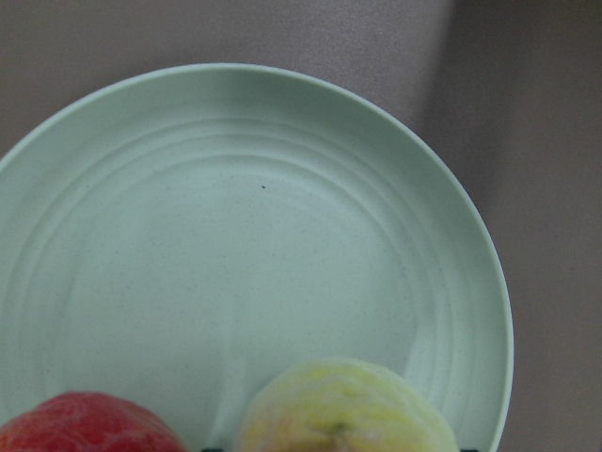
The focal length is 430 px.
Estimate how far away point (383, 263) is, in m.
0.20
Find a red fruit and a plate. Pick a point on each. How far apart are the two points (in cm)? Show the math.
Red fruit: at (40, 427), depth: about 14.3 cm
Plate: at (216, 225), depth: about 19.4 cm
Difference across the image: about 8.3 cm
Depth difference = 19.4 - 14.3 = 5.1 cm
Distance = sqrt(difference across the image^2 + depth difference^2) = sqrt(8.3^2 + 5.1^2) = 9.7 cm
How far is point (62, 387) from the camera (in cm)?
18.1
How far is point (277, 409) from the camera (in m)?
0.18
